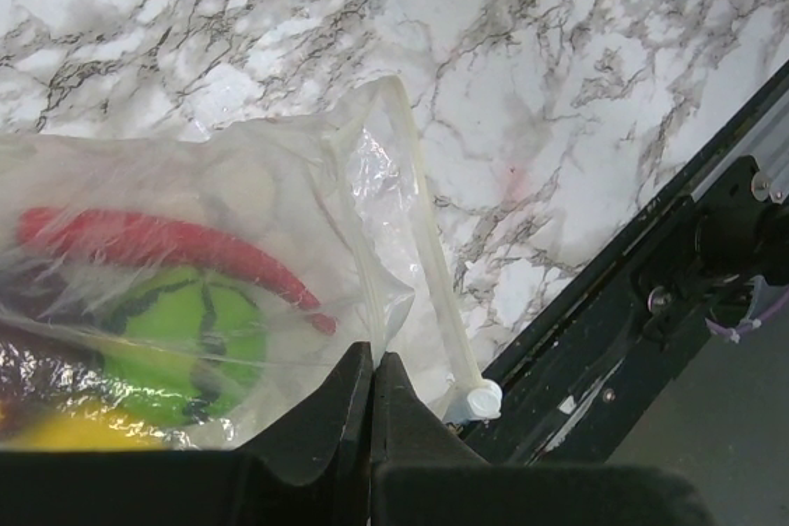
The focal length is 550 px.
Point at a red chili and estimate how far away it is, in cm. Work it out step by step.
Location: (114, 237)
Opposite edges: (20, 217), (295, 276)
Size in pixels = √((295 - 20)² + (276 - 217)²) = 281 px
Real size ≈ 13.9 cm
Depth = focal length × real size / size in pixels = 550 × 13.9 / 281 = 27.2 cm
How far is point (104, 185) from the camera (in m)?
0.290
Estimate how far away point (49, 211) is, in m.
0.275
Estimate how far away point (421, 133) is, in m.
0.382
